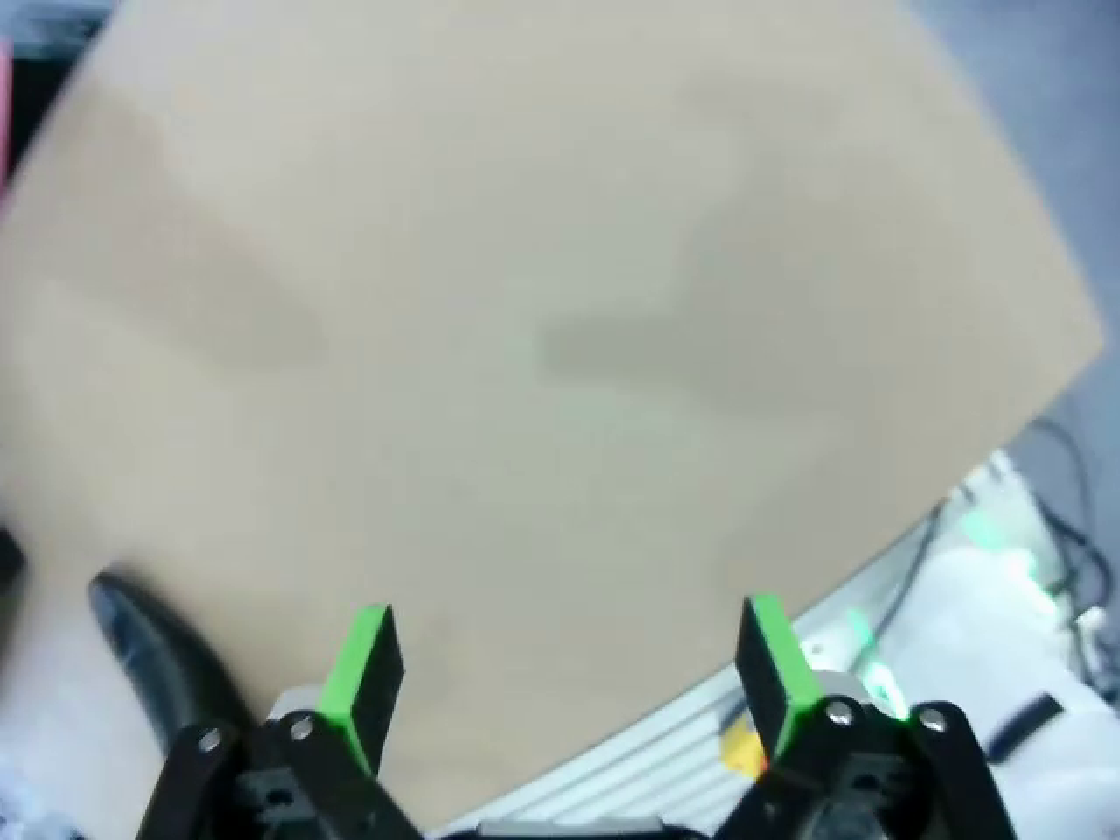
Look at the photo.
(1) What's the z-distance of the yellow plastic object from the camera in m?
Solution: about 0.478 metres
